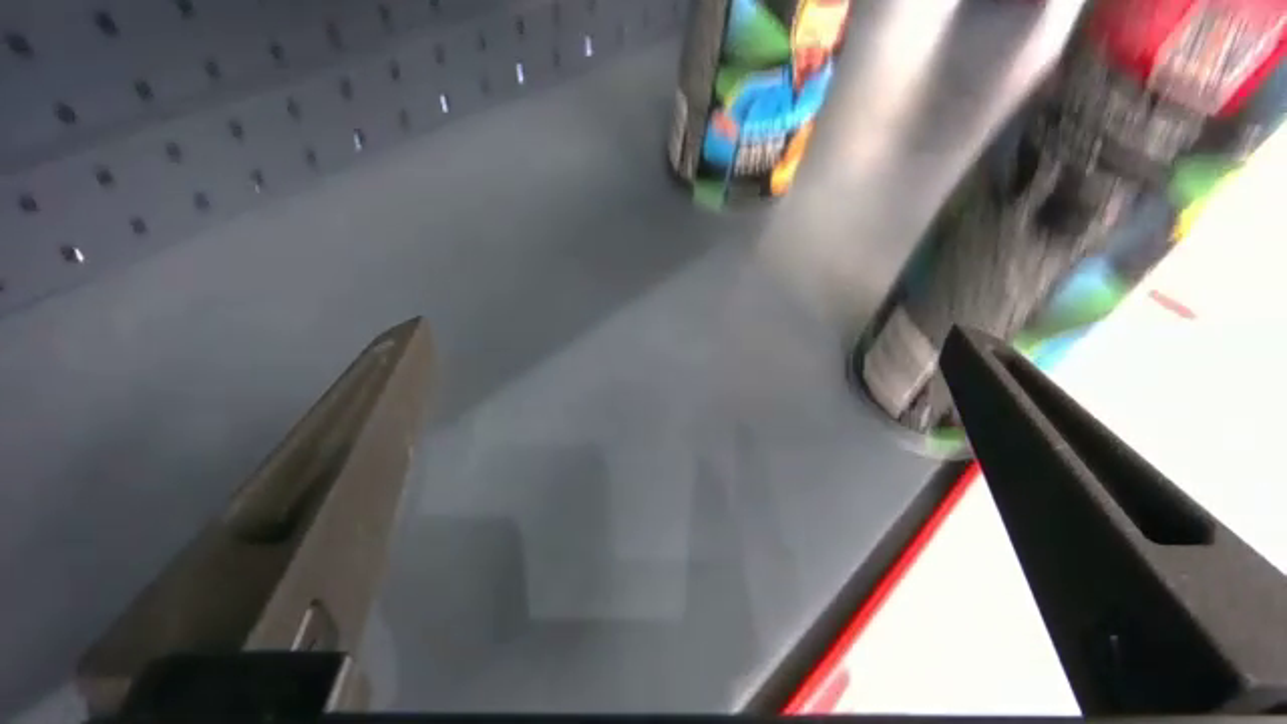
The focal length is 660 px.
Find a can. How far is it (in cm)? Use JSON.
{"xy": [761, 43], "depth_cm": 26.8}
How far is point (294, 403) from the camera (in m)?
0.24
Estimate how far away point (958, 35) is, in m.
0.50
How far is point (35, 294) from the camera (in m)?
0.25
